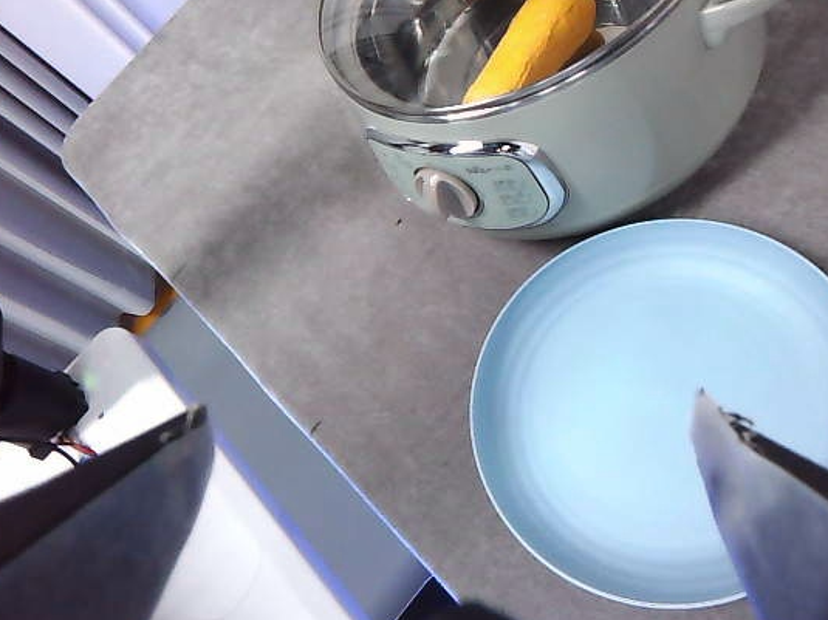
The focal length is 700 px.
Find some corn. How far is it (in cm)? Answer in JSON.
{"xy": [533, 37], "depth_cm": 41.8}
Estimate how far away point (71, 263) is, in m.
1.434
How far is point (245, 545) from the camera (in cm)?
43.8
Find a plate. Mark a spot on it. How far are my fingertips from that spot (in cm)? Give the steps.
Where the fingertips would meet: at (459, 424), depth ≈ 13.4 cm
Plate: at (680, 408), depth ≈ 35.9 cm
Forward = object depth - fingertip depth = 35.9 - 13.4 = 22.5 cm
Right of the fingertips ≈ 11.3 cm
Down from the fingertips ≈ 3.5 cm
Distance = √(forward² + right² + down²) = √(22.5² + 11.3² + 3.5²) = 25.4 cm
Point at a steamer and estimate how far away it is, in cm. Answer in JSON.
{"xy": [602, 124], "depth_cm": 34.2}
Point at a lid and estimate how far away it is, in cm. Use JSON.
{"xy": [418, 14], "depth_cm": 47.1}
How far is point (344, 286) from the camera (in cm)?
50.2
